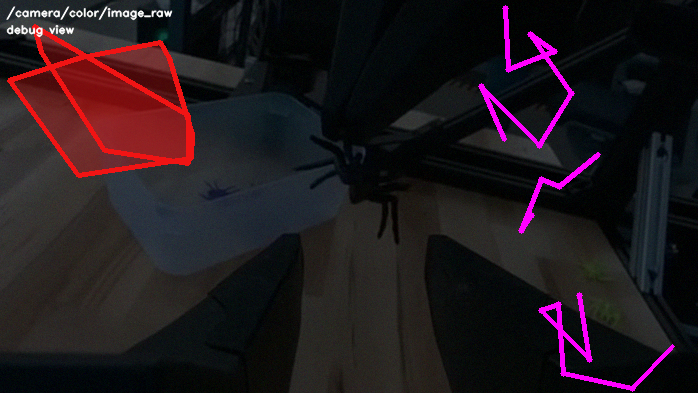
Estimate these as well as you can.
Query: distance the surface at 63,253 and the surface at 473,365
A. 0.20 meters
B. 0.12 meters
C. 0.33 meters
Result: C
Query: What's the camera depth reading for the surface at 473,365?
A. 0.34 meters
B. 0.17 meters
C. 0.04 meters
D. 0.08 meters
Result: D
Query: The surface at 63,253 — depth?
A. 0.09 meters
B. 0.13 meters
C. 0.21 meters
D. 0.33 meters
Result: D
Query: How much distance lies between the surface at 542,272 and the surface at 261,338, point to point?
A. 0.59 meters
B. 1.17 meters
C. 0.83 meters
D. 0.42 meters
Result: D
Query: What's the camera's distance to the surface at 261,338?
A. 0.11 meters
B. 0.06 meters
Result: B
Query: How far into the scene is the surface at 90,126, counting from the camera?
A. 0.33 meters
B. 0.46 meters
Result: B
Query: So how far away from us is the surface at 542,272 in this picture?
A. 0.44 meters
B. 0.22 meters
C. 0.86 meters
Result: A
